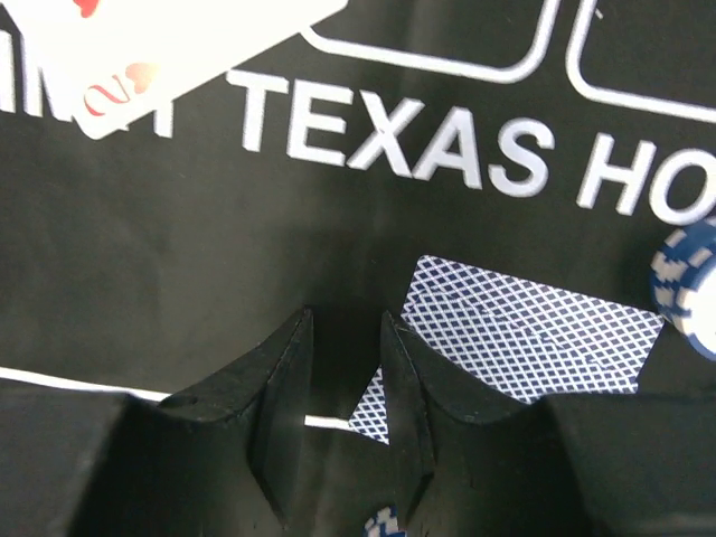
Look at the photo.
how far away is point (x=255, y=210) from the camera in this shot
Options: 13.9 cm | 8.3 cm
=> 13.9 cm
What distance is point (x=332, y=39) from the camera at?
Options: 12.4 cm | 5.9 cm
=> 12.4 cm
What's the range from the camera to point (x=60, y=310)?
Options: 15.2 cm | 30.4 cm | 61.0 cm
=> 15.2 cm
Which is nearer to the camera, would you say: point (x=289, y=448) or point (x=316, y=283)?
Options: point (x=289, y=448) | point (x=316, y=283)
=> point (x=289, y=448)
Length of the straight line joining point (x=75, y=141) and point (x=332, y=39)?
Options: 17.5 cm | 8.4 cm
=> 8.4 cm
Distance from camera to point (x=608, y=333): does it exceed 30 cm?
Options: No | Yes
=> No
